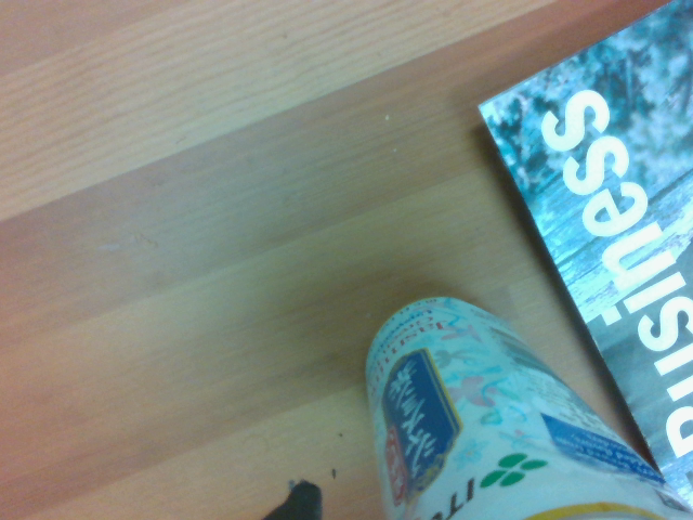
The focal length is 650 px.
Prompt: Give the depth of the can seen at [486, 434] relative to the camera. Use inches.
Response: around 4.8in

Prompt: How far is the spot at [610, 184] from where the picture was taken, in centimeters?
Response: around 21.7cm

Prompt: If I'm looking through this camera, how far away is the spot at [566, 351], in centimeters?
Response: around 24.1cm

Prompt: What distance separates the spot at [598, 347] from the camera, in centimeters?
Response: around 22.8cm

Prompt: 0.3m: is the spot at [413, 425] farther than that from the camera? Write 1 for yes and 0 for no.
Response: 0

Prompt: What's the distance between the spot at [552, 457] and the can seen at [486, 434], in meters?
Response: around 0.014m

